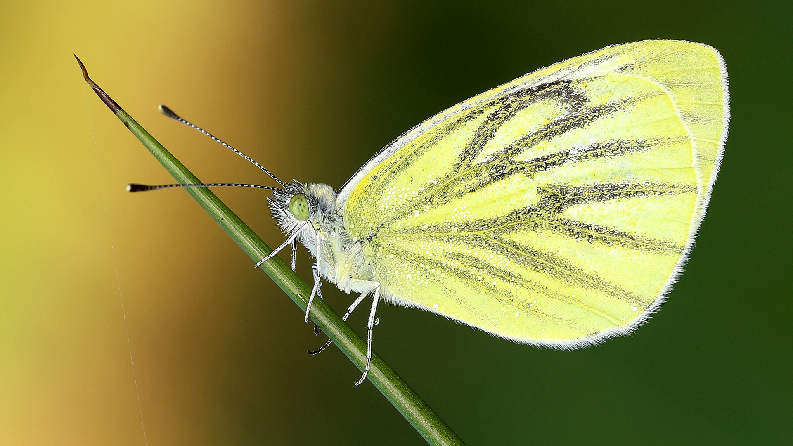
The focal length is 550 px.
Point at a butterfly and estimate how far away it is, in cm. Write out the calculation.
Location: (527, 197)
Edges: (261, 263), (722, 140)
Size in the image = sqrt((722 - 261)**2 + (263 - 140)**2) = 477 px
Physical size ~ 2.7 cm
Distance = focal length * physical size / size in the image = 550 * 2.7 / 477 = 3.1 cm
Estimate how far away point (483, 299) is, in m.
0.032
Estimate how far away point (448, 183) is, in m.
0.031
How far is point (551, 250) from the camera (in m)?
0.031
